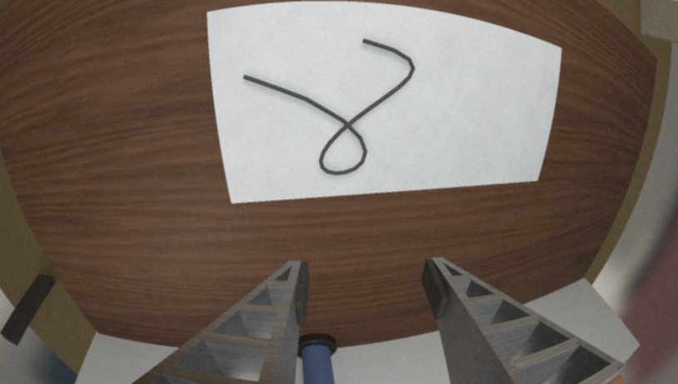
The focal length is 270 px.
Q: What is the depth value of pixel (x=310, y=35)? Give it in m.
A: Its depth is about 0.252 metres.
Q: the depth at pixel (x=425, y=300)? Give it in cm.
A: It's 48.9 centimetres away.
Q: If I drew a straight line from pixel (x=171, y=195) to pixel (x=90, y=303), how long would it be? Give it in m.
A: approx 0.418 metres
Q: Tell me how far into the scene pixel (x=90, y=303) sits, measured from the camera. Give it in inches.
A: Roughly 15.2 inches from the viewpoint.
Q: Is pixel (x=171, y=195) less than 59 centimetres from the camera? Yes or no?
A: yes
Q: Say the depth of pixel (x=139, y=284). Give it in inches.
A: About 14.7 inches from the camera.
